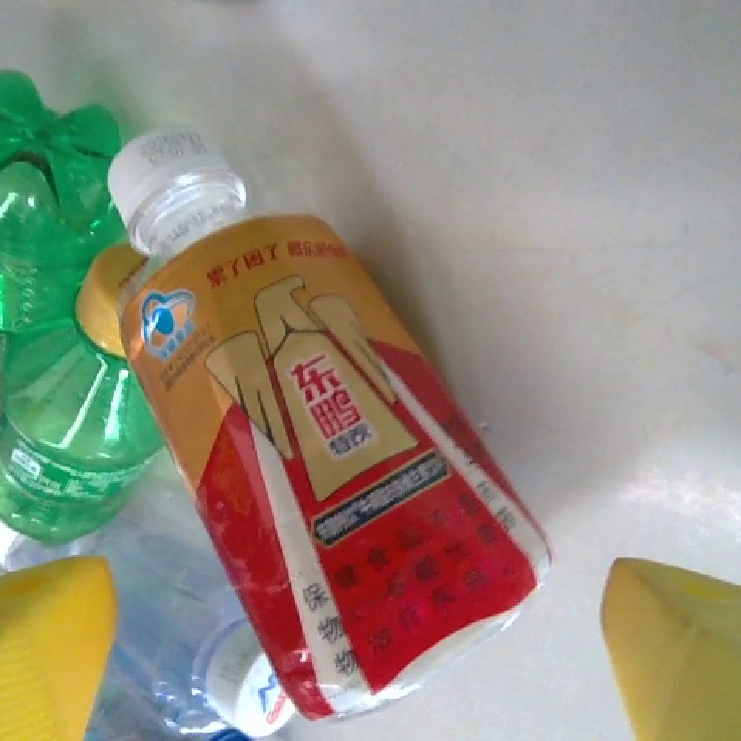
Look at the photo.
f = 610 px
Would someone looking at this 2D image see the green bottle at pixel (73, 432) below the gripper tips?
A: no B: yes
A

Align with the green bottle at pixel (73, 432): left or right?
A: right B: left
B

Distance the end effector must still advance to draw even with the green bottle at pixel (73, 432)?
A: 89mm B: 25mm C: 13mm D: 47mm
A

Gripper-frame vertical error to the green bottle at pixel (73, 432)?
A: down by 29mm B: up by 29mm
A

